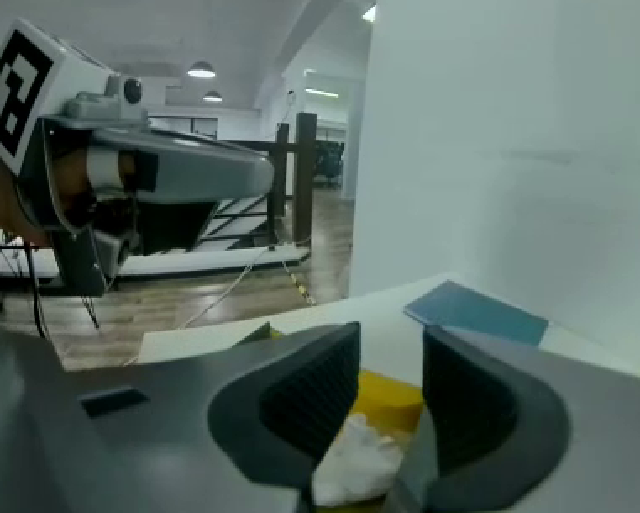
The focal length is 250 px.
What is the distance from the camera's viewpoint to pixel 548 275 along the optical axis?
32.2 centimetres

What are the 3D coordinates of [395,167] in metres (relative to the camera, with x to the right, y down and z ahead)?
(0.223, -0.268, 0.710)

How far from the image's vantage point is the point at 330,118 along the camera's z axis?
14.129 ft

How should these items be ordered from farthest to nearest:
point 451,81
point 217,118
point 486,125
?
1. point 217,118
2. point 451,81
3. point 486,125

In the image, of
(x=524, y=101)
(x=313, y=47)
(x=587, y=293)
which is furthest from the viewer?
(x=313, y=47)

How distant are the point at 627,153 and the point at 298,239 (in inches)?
88.39

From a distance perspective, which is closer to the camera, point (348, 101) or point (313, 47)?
point (313, 47)

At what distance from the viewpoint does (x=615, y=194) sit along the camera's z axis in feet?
0.625

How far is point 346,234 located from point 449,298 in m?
2.445

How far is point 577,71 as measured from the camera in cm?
18.4

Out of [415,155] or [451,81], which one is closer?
[451,81]

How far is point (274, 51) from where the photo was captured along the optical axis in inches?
107.70

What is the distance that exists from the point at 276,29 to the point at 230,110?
9.925ft

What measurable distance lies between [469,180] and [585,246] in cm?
26.9

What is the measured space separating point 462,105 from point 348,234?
2421 mm

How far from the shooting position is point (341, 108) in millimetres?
4209

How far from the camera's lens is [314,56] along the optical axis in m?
3.422

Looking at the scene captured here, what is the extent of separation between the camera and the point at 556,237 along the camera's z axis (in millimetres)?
296

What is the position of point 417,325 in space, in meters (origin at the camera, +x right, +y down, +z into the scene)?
(0.146, 0.112, 0.380)

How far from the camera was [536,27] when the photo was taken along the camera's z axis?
213mm

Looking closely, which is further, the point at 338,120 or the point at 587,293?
the point at 338,120

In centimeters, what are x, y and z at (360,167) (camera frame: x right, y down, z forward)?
(14.7, -34.3, 93.5)

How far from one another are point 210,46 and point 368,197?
5.918 m
